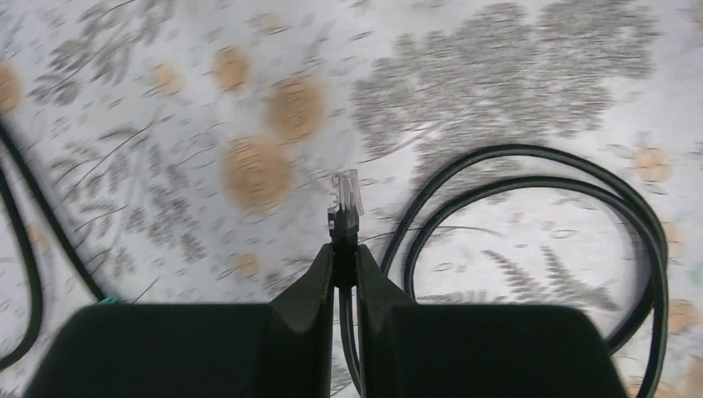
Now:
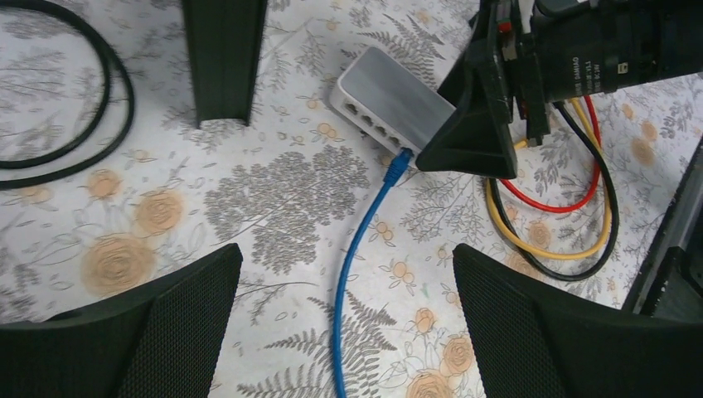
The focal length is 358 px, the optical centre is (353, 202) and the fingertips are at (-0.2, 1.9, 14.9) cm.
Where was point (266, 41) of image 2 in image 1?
out of view
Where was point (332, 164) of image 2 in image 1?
[577, 27]
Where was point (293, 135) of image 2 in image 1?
out of view
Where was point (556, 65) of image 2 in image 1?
out of view
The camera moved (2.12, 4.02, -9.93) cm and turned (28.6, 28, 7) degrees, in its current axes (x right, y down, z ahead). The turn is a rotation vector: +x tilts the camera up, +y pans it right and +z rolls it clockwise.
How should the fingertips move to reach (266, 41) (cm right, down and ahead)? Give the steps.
Same point in image 1: out of view, so can't triangulate
Depth ~ 30.6 cm
Right of the camera ~ -7.5 cm
Down from the camera ~ -14.0 cm
From the fingertips = (right, down, depth) - fingertips = (-7.5, -14.0, 30.6) - (-0.2, 1.9, 14.9) = (-7.3, -15.9, 15.7) cm
If I closed now, would that point be between the fingertips? no
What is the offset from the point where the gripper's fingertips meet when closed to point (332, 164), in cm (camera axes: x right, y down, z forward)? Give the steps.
Same point in image 1: (577, 27)
Lens distortion: small
Corrected for the turn = (577, 27) rotated by (-28.6, -28, -7) degrees = (358, 220)
Parallax in y = 220 - 164 = 56 px
Pixels from centre = 220 - 202 = 18 px
Depth = (focal length * move down - pixels from centre * move ahead) / parallax = (358 * 4.02 - 18 * (-9.93)) / 56 = (1439.16 - (-178.74)) / 56 = 1617.9 / 56 = 28.9 cm
Right of the camera = (x - centre x) * depth / focal length = (332 - 353) * 28.9 / 358 = -1.7 cm
Down from the camera = (y - centre y) * depth / focal length = (164 - 202) * 28.9 / 358 = -3.1 cm
From the fingertips = (right, down, depth) - fingertips = (-1.7, -3.1, 28.9) - (-0.2, 1.9, 14.9) = (-1.5, -5.0, 14.0) cm
If I closed now, would that point be between the fingertips? no
